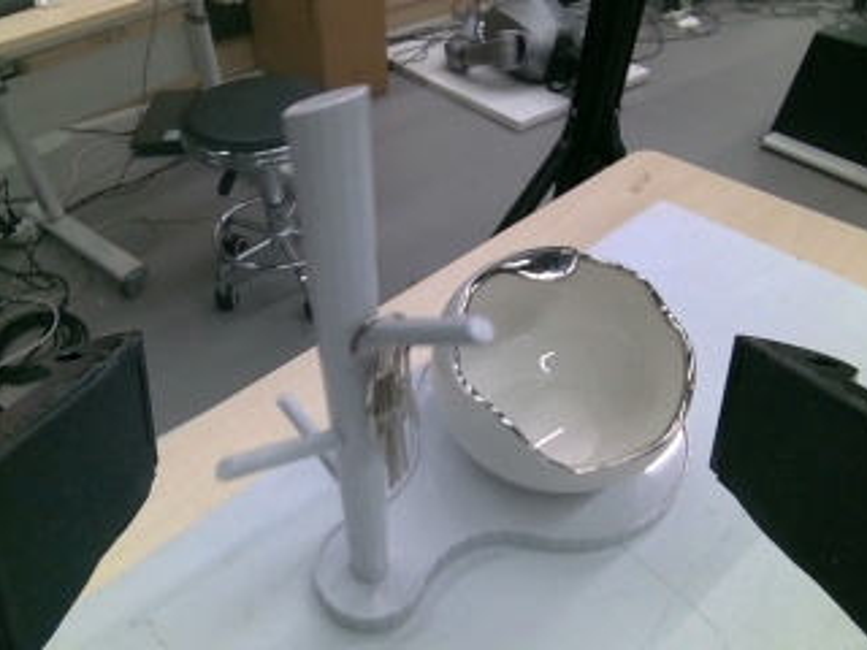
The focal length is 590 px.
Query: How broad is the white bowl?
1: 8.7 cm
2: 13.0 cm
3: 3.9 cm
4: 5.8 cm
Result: 2
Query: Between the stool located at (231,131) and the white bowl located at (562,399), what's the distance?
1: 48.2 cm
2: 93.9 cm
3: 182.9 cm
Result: 2
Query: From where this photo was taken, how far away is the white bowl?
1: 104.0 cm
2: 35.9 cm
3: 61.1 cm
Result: 2
